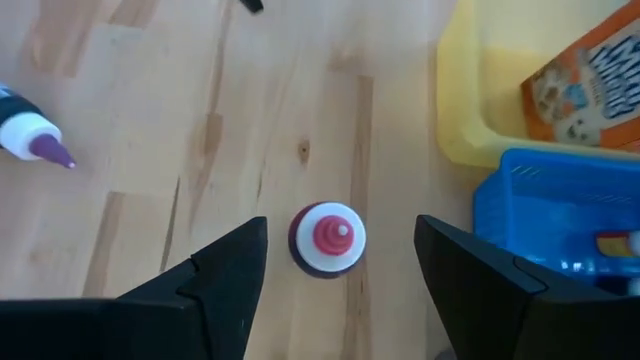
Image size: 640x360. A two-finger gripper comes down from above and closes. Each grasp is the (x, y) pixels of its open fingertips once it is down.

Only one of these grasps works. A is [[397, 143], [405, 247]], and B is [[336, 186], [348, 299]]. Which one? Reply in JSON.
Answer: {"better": "B", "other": "misses"}

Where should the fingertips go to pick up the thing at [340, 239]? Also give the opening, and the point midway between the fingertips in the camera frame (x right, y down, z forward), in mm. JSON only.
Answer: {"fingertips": [[290, 193], [354, 292]], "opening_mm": 54, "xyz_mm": [1, 29, 152]}

